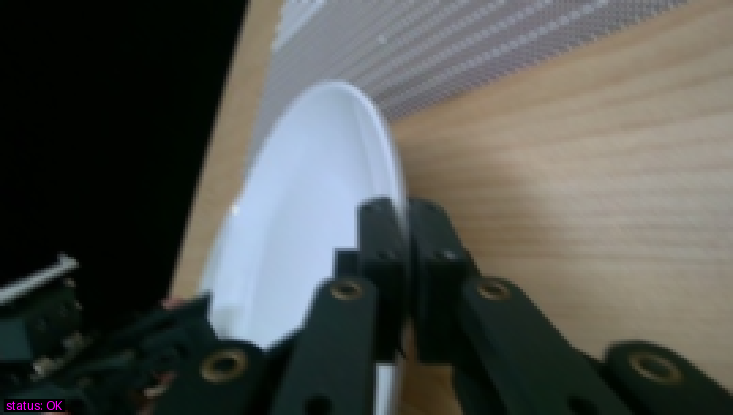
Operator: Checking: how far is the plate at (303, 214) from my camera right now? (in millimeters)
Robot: 215mm
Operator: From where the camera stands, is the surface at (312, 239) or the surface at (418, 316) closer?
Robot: The surface at (418, 316)
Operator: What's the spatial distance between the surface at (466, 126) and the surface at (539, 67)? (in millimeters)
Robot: 35mm
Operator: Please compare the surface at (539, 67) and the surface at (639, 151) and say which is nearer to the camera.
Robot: The surface at (639, 151)
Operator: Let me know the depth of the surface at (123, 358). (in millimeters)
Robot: 211mm
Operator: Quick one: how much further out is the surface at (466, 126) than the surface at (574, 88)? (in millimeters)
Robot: 34mm
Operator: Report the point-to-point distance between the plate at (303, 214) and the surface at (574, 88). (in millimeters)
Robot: 145mm
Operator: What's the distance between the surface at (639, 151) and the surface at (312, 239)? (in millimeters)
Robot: 148mm
